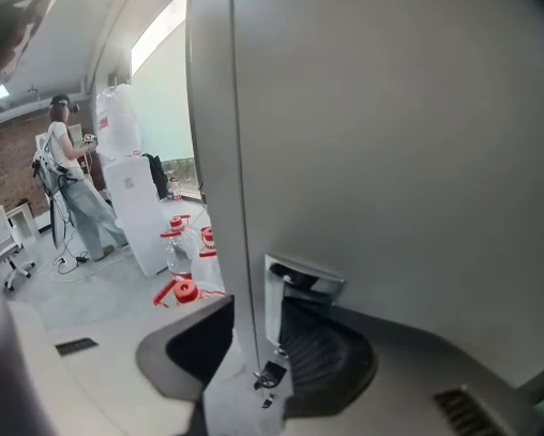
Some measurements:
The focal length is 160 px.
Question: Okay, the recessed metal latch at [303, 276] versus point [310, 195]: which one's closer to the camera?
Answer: point [310, 195]

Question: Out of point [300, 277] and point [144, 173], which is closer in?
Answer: point [300, 277]

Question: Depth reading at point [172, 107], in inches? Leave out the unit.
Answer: 42.4

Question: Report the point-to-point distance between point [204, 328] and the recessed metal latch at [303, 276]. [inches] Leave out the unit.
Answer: 2.4

